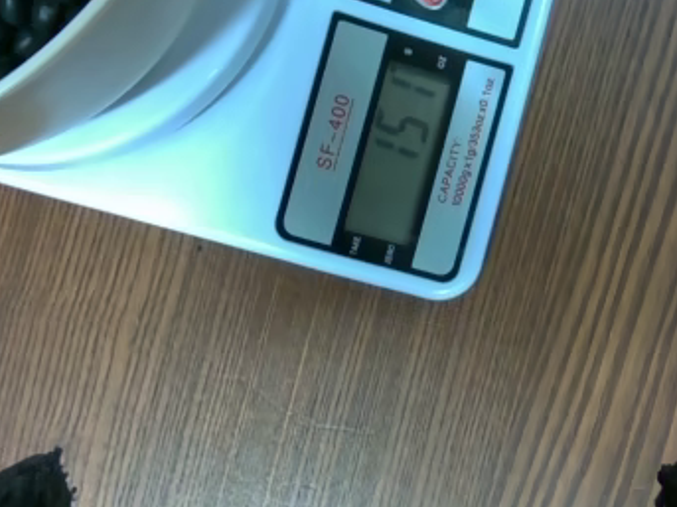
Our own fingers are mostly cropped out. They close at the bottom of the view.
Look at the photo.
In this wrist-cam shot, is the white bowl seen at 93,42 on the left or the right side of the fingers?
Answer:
Left.
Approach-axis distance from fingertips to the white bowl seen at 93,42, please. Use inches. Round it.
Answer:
2 inches.
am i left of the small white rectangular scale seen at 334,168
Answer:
Nope.
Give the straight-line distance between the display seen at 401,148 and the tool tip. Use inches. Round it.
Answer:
5 inches.
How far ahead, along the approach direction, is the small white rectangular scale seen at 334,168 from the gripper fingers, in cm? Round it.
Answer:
11 centimetres.
